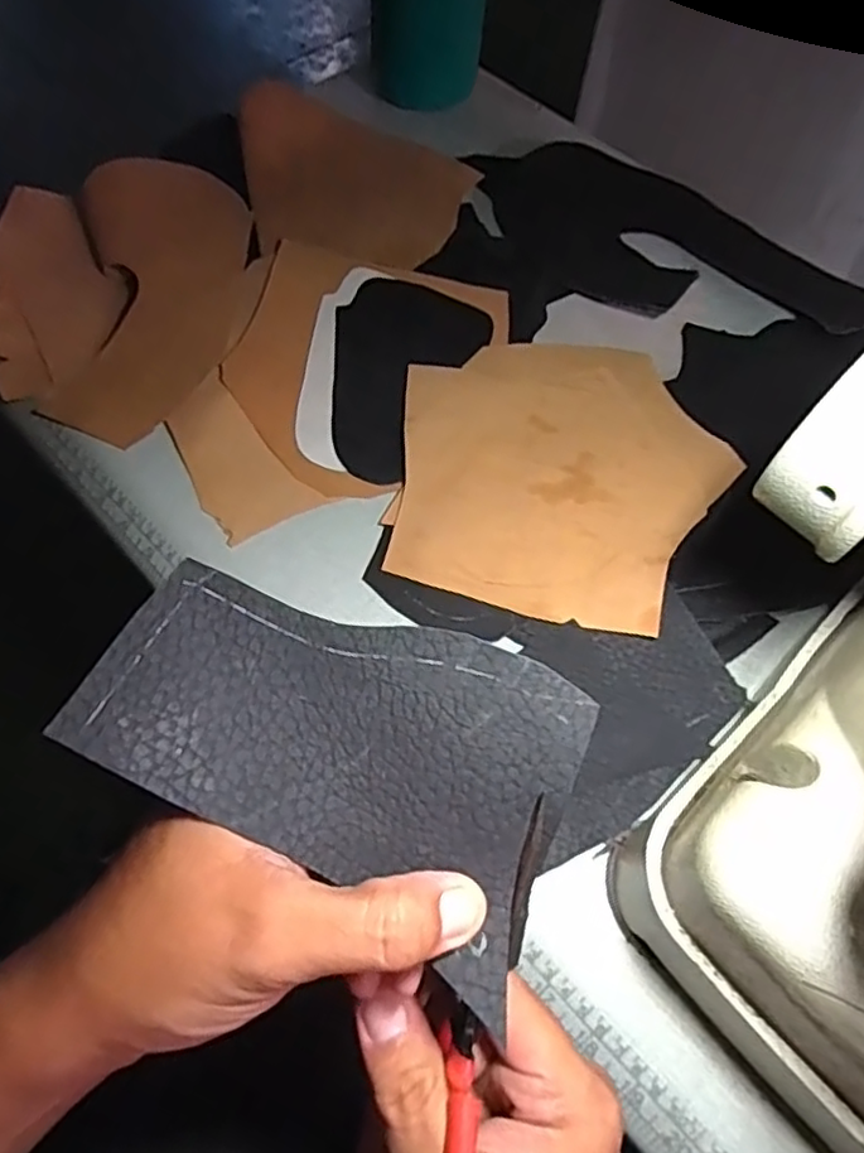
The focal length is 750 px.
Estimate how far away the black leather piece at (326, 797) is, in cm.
22.7
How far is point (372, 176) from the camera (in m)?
0.523
